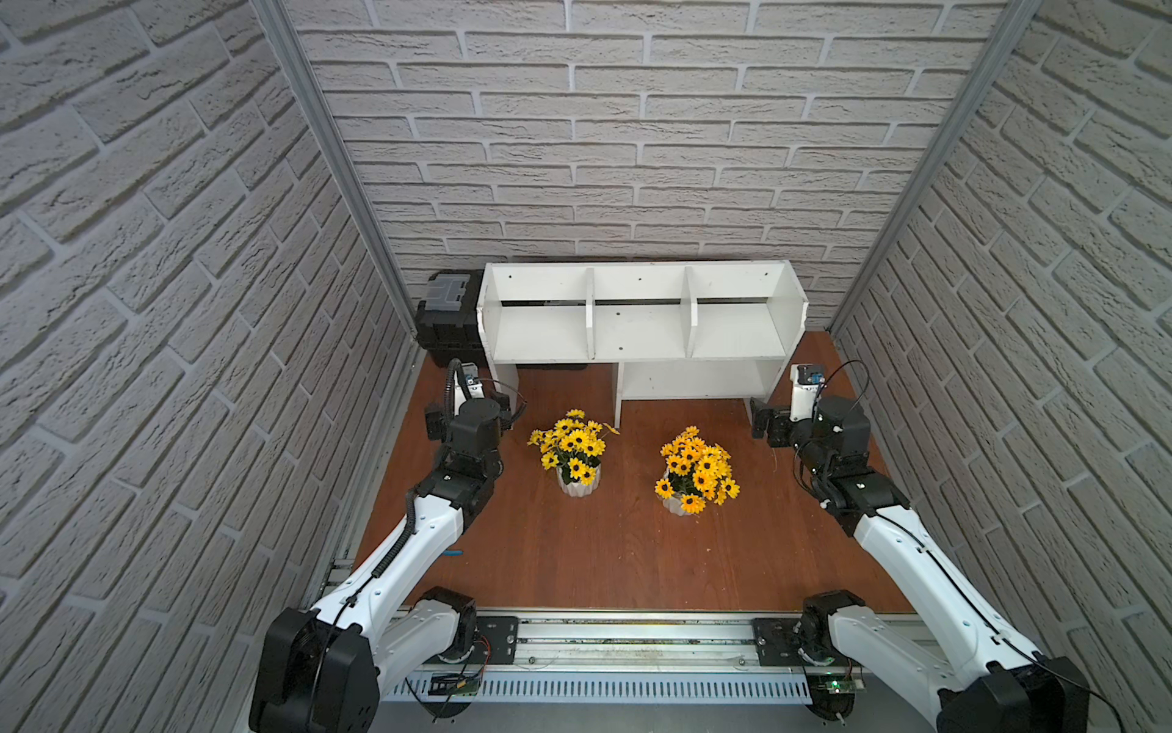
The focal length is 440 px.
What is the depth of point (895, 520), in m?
0.53
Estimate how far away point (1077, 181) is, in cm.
62.4
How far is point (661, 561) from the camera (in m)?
0.85
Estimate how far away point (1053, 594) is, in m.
0.66
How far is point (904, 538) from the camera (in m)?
0.51
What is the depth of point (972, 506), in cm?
80.8
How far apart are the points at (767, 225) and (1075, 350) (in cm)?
58.8
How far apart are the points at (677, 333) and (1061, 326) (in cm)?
57.7
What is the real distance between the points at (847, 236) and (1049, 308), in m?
0.46
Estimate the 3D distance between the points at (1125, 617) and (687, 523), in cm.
60.0
